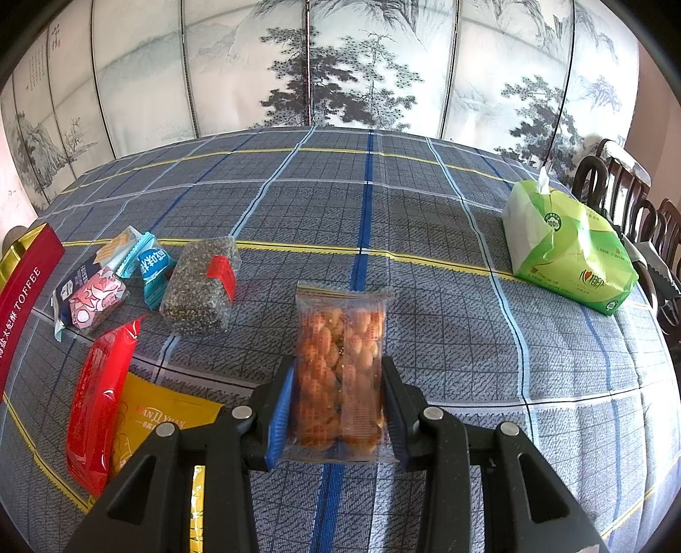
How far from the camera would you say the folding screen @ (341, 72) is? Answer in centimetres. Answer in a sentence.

The camera is separated from the folding screen @ (341, 72) by 63.0 centimetres.

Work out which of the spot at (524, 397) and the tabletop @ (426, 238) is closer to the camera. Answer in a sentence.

Looking at the spot at (524, 397) and the tabletop @ (426, 238), the camera sits closer to the spot at (524, 397).

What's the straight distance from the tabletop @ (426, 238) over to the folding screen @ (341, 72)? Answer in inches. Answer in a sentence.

The 3D distance between the tabletop @ (426, 238) and the folding screen @ (341, 72) comes to 31.9 inches.

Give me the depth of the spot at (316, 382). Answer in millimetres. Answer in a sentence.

The depth of the spot at (316, 382) is 106 millimetres.

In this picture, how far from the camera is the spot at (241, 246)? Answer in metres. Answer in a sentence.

The spot at (241, 246) is at a depth of 0.189 metres.

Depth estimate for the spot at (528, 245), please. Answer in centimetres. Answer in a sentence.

In this image, the depth of the spot at (528, 245) is roughly 15.6 centimetres.

